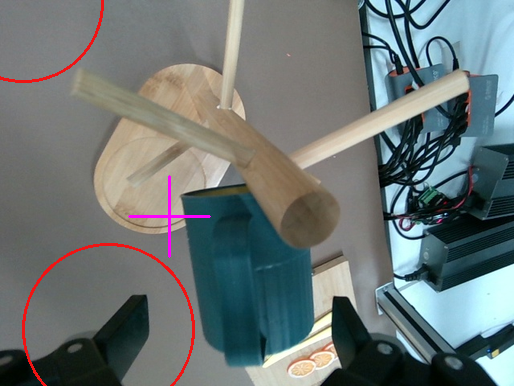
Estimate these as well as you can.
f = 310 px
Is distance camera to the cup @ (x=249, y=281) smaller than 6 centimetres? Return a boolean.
False
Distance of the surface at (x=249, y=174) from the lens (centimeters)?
14.3 centimetres
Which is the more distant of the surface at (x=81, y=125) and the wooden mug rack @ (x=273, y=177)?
The surface at (x=81, y=125)
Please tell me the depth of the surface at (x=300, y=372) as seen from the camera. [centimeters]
61.8 centimetres
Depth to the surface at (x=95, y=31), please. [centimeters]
30.4 centimetres
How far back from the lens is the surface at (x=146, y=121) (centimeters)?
11.1 centimetres
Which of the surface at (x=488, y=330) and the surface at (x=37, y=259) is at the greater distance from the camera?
The surface at (x=488, y=330)
